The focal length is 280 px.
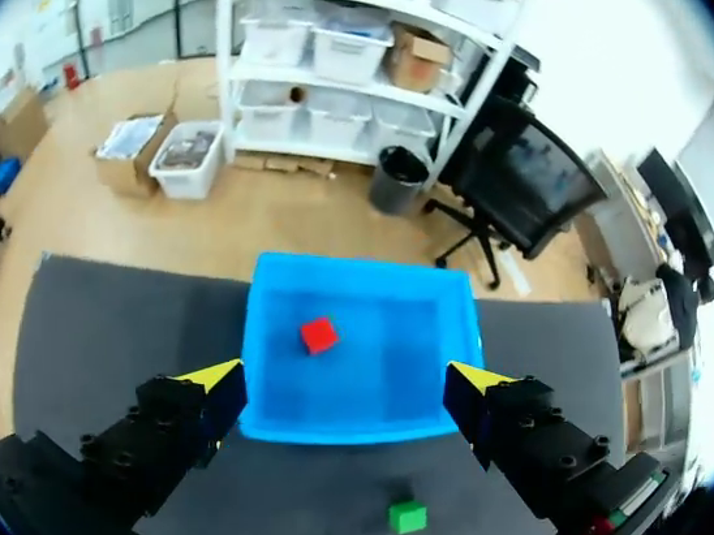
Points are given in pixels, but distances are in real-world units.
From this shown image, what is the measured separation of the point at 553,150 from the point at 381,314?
820 millimetres

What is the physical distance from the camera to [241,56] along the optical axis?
881 mm

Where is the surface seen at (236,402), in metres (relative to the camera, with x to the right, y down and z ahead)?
(-0.047, 0.054, 0.092)

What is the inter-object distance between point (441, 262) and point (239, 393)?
51.02 inches

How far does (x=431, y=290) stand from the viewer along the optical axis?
0.32m

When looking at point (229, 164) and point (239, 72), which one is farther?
point (229, 164)

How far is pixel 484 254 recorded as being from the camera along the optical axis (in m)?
1.45

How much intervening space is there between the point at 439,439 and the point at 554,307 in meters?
0.33

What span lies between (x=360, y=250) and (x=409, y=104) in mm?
868

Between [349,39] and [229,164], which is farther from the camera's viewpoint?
[229,164]

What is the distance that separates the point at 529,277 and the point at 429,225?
74.5 cm

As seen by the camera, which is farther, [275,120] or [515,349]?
[275,120]

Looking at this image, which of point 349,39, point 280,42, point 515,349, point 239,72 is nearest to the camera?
point 515,349

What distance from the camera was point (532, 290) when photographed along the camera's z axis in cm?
142.7

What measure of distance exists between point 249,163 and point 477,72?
137.5 cm

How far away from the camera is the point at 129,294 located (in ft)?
0.82

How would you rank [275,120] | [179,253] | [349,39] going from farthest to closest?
[275,120], [179,253], [349,39]

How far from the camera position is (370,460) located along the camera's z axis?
9.58 inches

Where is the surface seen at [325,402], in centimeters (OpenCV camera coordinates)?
(-3.2, 14.2, 26.3)

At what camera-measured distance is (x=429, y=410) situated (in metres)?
0.28

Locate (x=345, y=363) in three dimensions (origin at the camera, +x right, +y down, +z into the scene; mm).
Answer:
(-11, 105, 287)

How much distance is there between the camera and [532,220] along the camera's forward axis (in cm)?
92.6

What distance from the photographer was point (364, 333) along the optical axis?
308mm
